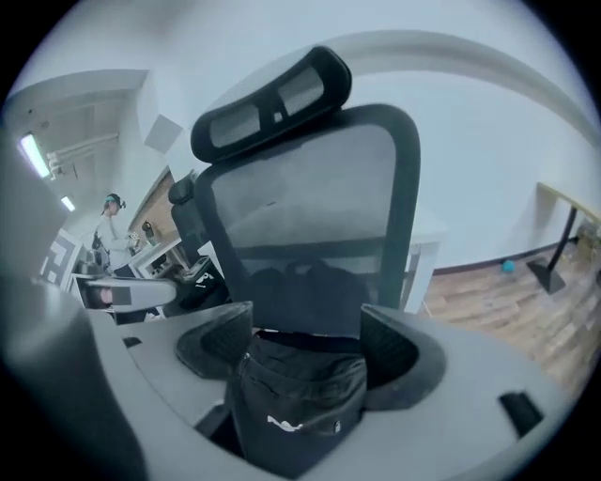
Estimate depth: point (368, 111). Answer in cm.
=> 18.5
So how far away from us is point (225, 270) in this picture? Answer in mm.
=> 385
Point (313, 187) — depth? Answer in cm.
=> 27.6
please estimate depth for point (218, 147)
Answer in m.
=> 0.270
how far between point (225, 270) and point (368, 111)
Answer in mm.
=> 508
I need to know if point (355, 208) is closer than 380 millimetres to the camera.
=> yes
